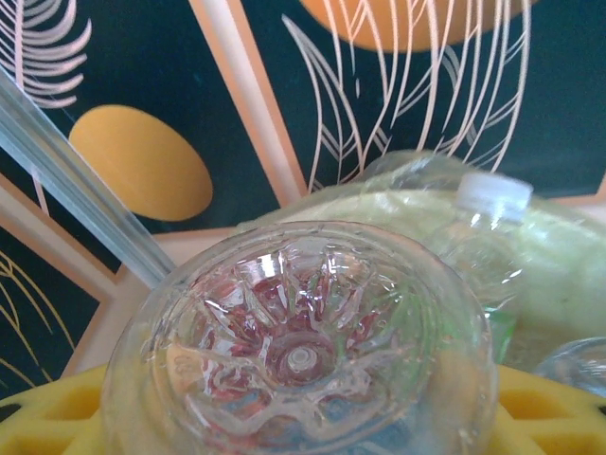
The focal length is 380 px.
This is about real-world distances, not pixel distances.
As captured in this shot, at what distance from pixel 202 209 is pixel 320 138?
0.655ft

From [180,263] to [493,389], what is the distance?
583 mm

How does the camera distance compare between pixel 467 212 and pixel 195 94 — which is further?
pixel 195 94

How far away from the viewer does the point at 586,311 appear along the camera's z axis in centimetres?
19.3

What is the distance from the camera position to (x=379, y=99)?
34.5 centimetres

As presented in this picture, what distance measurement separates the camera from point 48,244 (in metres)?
0.435

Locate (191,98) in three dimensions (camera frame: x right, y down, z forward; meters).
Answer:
(-0.108, -0.130, 0.368)

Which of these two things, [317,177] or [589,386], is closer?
[589,386]

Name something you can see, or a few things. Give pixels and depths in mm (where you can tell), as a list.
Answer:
- clear plastic bottle [303,352]
- white cap [488,203]: 185 mm

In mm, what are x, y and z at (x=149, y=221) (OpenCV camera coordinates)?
(-215, -12, 529)

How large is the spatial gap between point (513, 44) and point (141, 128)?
36.1cm

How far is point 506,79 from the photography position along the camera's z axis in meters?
0.315

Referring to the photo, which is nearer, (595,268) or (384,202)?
(595,268)

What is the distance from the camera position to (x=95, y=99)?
382mm

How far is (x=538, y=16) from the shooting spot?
0.910ft

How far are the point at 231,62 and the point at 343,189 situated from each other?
7.30 inches

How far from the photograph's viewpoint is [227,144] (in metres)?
0.408

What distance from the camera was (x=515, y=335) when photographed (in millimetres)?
250
